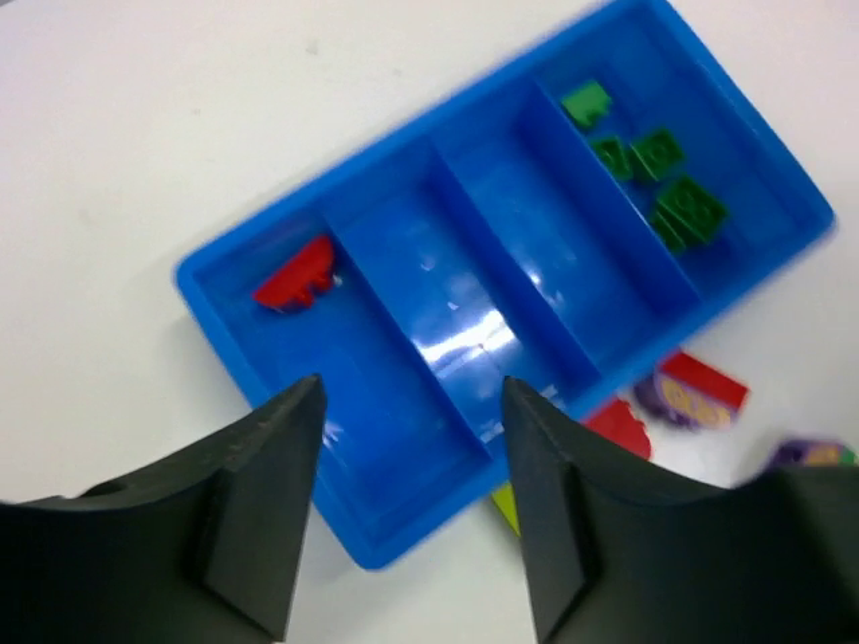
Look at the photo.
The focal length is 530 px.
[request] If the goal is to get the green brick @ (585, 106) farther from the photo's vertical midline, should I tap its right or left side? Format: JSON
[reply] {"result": "left"}
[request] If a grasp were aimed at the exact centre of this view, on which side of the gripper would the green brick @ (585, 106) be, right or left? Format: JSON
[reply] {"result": "right"}
